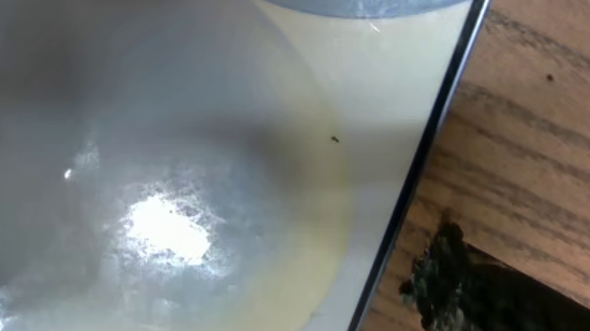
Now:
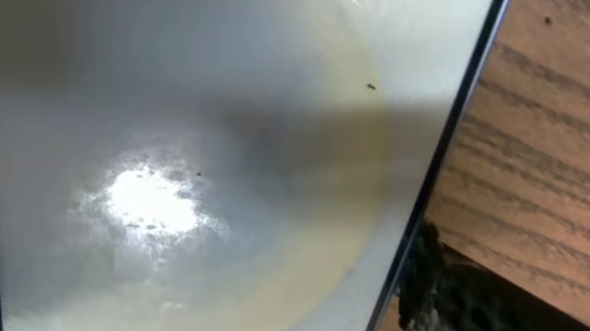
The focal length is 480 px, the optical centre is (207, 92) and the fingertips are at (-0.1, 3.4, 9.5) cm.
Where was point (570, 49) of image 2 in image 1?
[573, 104]
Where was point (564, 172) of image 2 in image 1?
[573, 222]
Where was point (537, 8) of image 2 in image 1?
[539, 65]
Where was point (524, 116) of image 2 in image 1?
[530, 168]
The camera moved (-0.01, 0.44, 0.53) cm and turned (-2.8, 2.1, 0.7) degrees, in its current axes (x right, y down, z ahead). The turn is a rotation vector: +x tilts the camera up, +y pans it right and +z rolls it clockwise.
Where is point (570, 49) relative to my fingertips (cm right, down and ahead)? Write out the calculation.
Match in image 1: (573, 104)
Lens distortion: small
With the camera's turn undone = (573, 104) rotated by (2.8, -2.1, -0.7) degrees = (546, 76)
Disparity in y = 76 − 49 = 27 px
Pixels from centre = 76 − 92 = -16 px
Depth = (focal length × move down − pixels from centre × move ahead) ÷ disparity = (480 × 0.44 − (-16) × 0.53) ÷ 27 = (211.2 − (-8.48)) ÷ 27 = 219.68 ÷ 27 = 8.1 cm
Right of the camera = (x − centre x) × depth ÷ focal length = (570 − 207) × 8.1 ÷ 480 = 6.1 cm
Down from the camera = (y − centre y) × depth ÷ focal length = (49 − 92) × 8.1 ÷ 480 = -0.7 cm
Offset = (right, down, depth) − fingertips = (6.1, -0.7, 8.1) − (-0.1, 3.4, 9.5) = (6.2, -4.1, -1.4) cm
Between the fingers? no
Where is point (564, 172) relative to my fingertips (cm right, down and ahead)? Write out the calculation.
Match in image 1: (573, 222)
Lens distortion: small
With the camera's turn undone = (573, 222) rotated by (2.8, -2.1, -0.7) degrees = (543, 190)
Disparity in x = 543 − 564 = -21 px
Pixels from centre = 543 − 207 = 336 px
Depth = (focal length × move right − pixels from centre × move ahead) ÷ disparity = (480 × (-0.01) − 336 × 0.53) ÷ (-21) = (-4.8 − 178.08) ÷ (-21) = -182.88 ÷ (-21) = 8.7 cm
Right of the camera = (x − centre x) × depth ÷ focal length = (564 − 207) × 8.7 ÷ 480 = 6.5 cm
Down from the camera = (y − centre y) × depth ÷ focal length = (172 − 92) × 8.7 ÷ 480 = 1.4 cm
Offset = (right, down, depth) − fingertips = (6.5, 1.4, 8.7) − (-0.1, 3.4, 9.5) = (6.6, -2.0, -0.8) cm
Between the fingers? no
